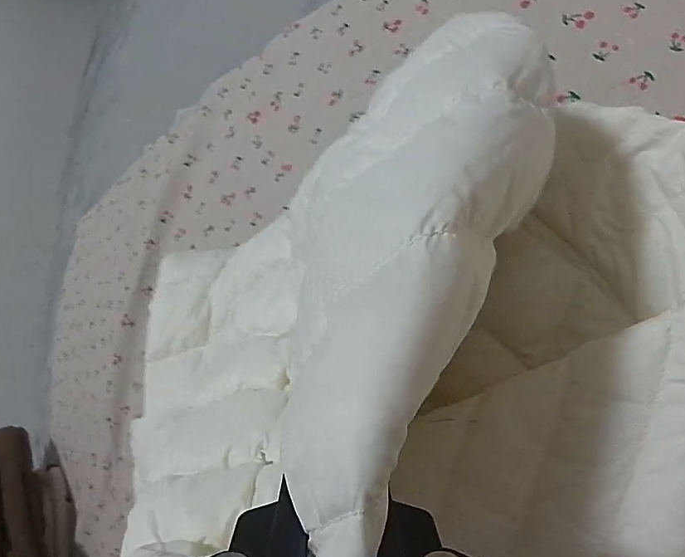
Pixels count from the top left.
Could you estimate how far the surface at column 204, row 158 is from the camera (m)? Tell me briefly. Roughly 0.499 m from the viewpoint.
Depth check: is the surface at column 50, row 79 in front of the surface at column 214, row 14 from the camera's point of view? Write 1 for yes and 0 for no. 0
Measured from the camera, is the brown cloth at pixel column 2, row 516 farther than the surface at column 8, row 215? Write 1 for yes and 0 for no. 0
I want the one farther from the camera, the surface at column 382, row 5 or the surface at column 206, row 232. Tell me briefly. I think the surface at column 206, row 232.
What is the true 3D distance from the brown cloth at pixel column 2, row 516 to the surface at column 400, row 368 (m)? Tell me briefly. Around 0.685 m.
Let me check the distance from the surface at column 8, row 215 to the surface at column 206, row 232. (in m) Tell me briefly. Close to 1.291 m.
